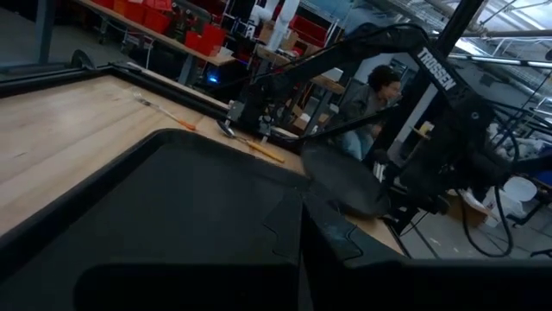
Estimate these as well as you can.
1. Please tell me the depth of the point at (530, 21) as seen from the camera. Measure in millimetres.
Roughly 3944 mm from the viewpoint.
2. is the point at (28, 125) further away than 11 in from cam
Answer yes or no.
yes
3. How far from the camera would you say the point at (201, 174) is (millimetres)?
About 473 mm.
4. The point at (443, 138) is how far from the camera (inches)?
Its depth is about 20.9 in.
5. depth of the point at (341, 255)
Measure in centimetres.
6.1 cm.
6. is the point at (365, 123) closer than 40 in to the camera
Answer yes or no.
yes
